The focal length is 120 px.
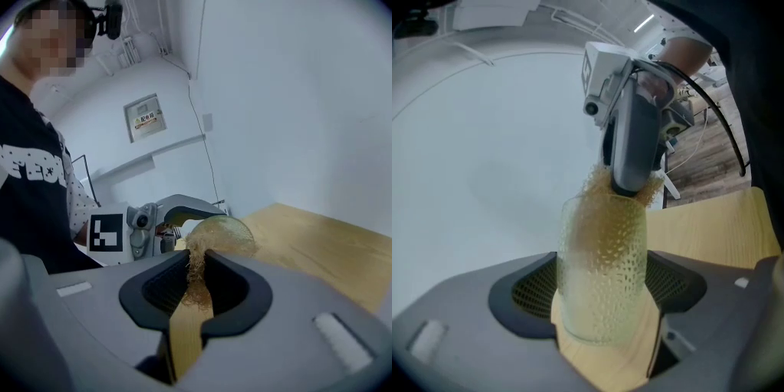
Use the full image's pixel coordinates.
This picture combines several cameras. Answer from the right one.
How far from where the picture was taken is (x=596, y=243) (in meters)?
0.070

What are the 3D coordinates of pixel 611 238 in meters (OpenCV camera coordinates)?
(0.015, 0.028, 0.070)

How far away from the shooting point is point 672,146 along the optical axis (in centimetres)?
142.9

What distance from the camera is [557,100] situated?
671 millimetres

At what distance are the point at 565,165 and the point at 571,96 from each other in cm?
65.4

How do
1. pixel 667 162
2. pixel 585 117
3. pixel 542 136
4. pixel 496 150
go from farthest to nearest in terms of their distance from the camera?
pixel 667 162
pixel 585 117
pixel 542 136
pixel 496 150

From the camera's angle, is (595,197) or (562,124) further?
(562,124)

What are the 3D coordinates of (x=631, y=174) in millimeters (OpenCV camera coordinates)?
(29, -14, 71)

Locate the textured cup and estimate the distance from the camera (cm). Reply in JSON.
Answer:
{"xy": [603, 237], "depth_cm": 7.0}

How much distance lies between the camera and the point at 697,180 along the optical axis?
952 mm

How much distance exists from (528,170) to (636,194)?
53.0 centimetres

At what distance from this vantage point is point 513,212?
43.1 centimetres

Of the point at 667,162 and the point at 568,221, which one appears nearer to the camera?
the point at 568,221

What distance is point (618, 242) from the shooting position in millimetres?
70

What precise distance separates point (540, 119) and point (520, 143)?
203mm

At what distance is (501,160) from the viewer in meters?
0.443

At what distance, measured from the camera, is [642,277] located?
0.066 meters

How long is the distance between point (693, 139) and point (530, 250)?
2198mm
